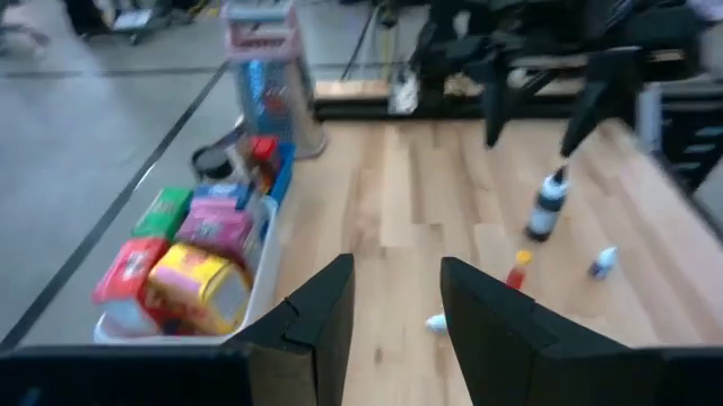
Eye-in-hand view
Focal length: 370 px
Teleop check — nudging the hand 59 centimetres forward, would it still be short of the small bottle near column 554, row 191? nope
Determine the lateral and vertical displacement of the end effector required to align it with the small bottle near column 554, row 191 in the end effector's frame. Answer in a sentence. Move the gripper 21.9 centimetres to the right and 7.8 centimetres down.
